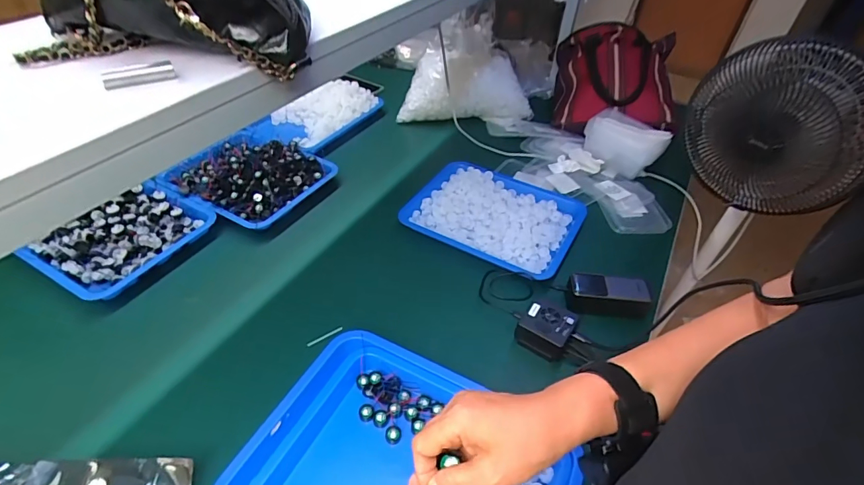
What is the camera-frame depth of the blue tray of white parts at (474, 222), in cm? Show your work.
Opposite edges: (412, 196), (569, 252)
Actual span parallel to the image plane ≈ 34.1 cm
Span in pixels = √((569 − 412)² + (252 − 196)²) = 167 px
Focal length ≈ 430 px
Depth = focal length × actual span ÷ span in pixels = 430 × 34.1 ÷ 167 = 87.8 cm
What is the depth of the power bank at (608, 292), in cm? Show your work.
Opposite edges: (565, 292), (651, 300)
Actual span parallel to the image plane ≈ 14.6 cm
Span in pixels = √((651 − 565)² + (300 − 292)²) = 86 px
Depth = focal length × actual span ÷ span in pixels = 430 × 14.6 ÷ 86 = 73.0 cm
